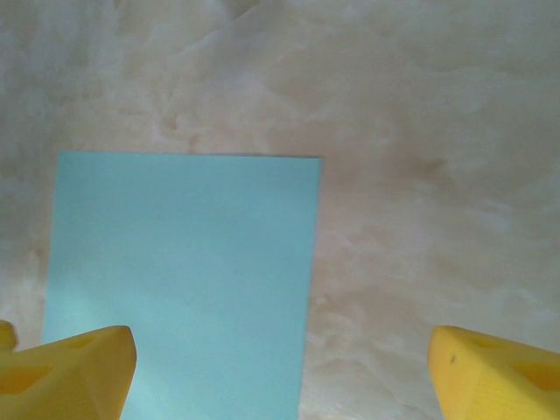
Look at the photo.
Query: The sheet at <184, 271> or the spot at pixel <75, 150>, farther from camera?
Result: the spot at pixel <75, 150>
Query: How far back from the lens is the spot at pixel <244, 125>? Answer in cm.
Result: 19.9cm
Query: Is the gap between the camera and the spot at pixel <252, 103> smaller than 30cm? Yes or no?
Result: yes
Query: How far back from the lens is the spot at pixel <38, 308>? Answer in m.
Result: 0.251m
